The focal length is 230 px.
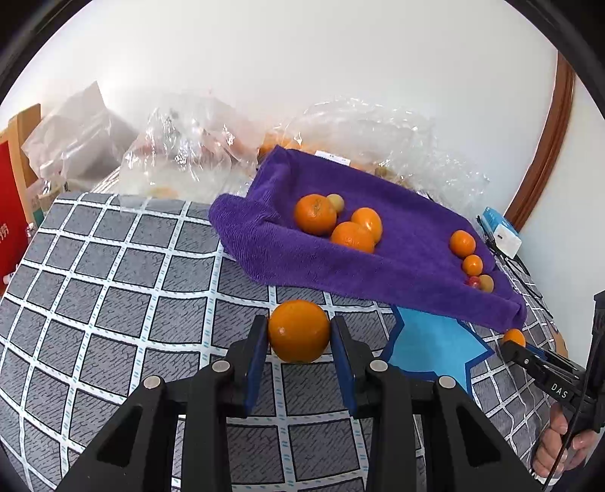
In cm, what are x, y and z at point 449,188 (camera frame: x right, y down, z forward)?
(31.8, -15.6, 39.8)

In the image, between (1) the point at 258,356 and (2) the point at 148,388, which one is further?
(1) the point at 258,356

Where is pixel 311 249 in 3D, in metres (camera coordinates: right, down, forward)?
(0.009, -0.009, 0.157)

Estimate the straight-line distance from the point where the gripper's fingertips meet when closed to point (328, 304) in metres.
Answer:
0.045

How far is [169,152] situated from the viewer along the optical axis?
218mm

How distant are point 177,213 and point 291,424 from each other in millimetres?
189

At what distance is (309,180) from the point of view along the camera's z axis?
300 mm

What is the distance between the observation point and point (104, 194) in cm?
16.8

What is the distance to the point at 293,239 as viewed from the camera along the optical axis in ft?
0.505

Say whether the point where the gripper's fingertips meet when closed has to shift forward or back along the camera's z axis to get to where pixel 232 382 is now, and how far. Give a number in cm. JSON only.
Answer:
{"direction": "back", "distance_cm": 6.0}

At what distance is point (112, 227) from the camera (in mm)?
155

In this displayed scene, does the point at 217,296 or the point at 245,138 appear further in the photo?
the point at 245,138

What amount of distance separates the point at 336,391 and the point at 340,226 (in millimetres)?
132

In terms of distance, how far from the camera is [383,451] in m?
0.040

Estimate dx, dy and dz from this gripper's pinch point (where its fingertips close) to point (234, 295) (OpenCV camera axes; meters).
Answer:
(-0.043, -0.012, 0.023)

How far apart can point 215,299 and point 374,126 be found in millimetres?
387

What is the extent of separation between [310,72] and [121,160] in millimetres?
405

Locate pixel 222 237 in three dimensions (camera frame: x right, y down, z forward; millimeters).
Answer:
(-52, -17, 151)

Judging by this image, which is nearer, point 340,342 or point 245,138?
point 340,342

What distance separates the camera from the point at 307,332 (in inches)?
4.18

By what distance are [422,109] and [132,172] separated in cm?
51.5

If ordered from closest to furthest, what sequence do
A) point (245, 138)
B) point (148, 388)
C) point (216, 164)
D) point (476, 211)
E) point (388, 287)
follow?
point (148, 388), point (388, 287), point (216, 164), point (245, 138), point (476, 211)

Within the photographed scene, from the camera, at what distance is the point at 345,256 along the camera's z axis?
16.1cm

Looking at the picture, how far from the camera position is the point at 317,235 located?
0.213 meters

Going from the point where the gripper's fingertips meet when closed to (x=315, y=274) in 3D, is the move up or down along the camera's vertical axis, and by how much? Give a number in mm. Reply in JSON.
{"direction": "up", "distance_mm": 26}

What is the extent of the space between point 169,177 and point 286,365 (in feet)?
0.728

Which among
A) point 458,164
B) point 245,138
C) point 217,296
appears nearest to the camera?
point 217,296
